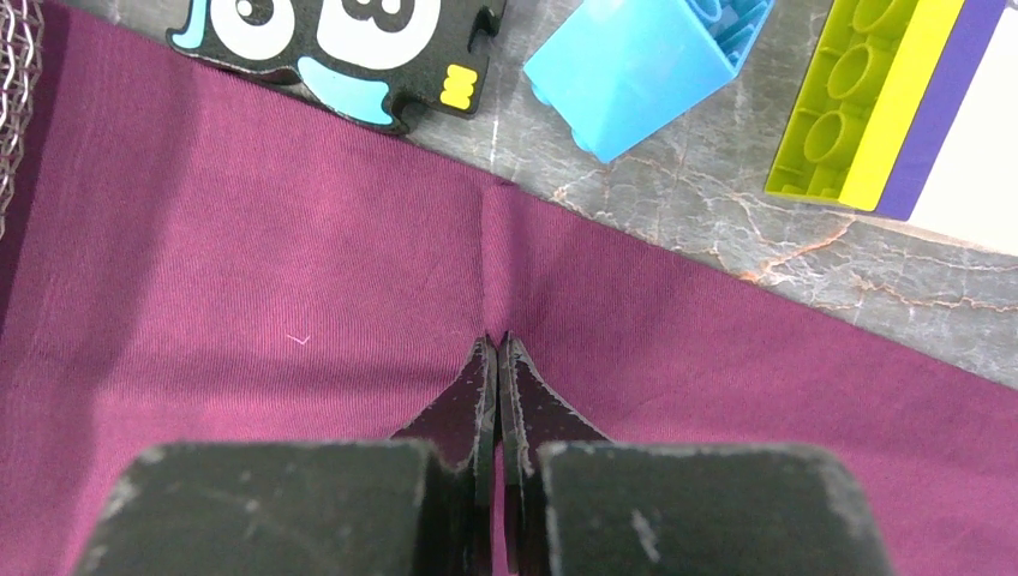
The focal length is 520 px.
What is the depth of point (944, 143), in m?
0.12
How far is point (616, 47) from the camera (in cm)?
10.9
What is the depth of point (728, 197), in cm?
14.9
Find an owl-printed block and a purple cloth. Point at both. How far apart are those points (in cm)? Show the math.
Owl-printed block: pixel (379, 54), depth ≈ 11.6 cm
Purple cloth: pixel (274, 264), depth ≈ 13.9 cm
Offset across the image ≈ 5.7 cm
Depth offset = 13.9 − 11.6 = 2.3 cm
Straight-line distance = √(offset across the image² + depth offset²) = √(5.7² + 2.3²) = 6.1 cm
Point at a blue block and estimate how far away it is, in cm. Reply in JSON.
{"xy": [638, 57], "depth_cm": 10.9}
